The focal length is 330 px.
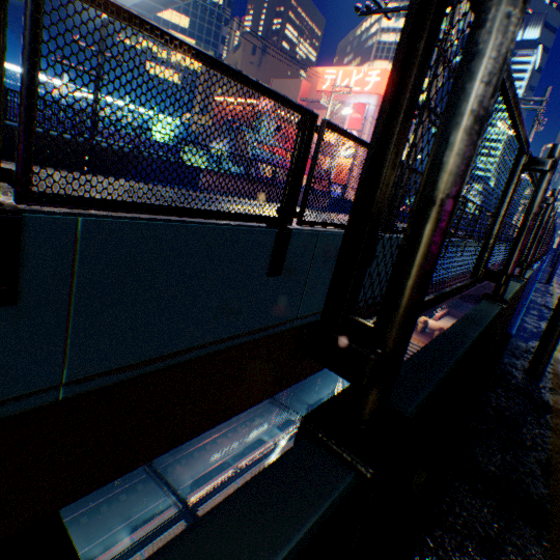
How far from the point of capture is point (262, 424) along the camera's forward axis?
2841cm

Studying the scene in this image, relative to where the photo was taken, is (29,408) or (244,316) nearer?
(29,408)

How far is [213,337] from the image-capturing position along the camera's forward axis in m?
3.57

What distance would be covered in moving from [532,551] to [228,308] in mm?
2978

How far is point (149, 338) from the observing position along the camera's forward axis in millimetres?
2983

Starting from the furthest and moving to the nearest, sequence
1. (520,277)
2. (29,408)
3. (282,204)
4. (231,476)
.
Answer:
(231,476) → (520,277) → (282,204) → (29,408)

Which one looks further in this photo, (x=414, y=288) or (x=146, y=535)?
(x=146, y=535)

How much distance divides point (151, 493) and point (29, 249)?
2379 cm

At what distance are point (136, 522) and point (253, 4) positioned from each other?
9589 cm

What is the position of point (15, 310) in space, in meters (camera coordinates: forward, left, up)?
(2.16, 1.63, -0.18)

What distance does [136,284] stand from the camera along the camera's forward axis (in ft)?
8.82

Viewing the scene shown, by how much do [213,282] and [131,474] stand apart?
23.9m

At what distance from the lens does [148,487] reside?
21413mm

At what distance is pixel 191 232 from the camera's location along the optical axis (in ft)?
9.42

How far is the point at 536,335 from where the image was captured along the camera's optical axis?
23.1 ft

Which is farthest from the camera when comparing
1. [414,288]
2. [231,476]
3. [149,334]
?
[231,476]

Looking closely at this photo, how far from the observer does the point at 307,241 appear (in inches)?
165

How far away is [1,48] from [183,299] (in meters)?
2.01

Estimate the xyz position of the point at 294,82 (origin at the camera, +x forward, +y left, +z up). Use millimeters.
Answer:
(58661, -2672, 36393)

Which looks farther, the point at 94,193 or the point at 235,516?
the point at 94,193

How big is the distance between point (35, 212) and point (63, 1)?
4935 cm

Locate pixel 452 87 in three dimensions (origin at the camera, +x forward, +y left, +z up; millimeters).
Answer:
(623, -346, 385)

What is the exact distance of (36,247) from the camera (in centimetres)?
210
